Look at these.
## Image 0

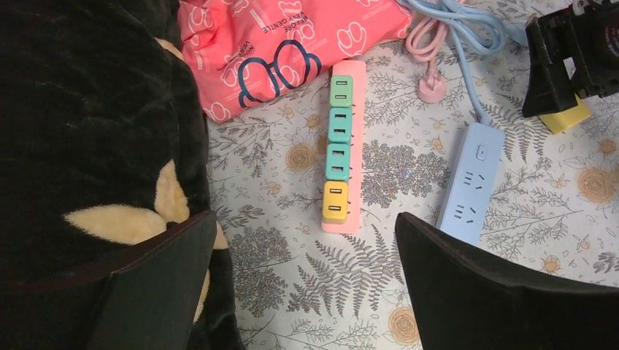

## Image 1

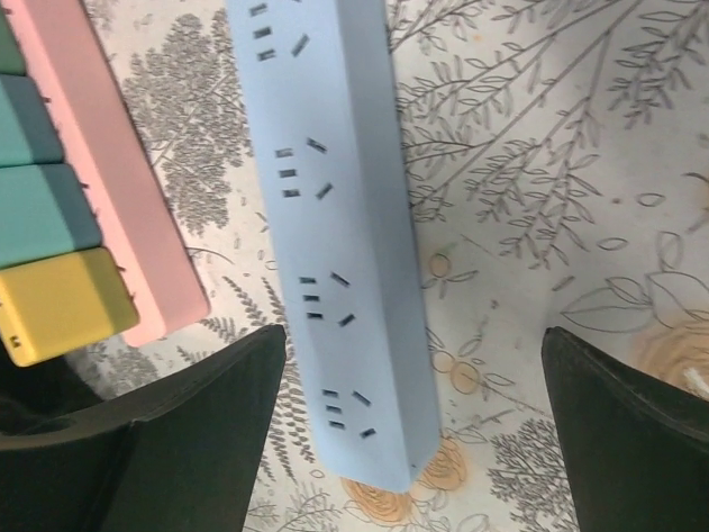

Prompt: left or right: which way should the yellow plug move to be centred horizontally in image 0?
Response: Left.

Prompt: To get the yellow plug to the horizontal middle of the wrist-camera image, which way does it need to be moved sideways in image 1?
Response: Right.

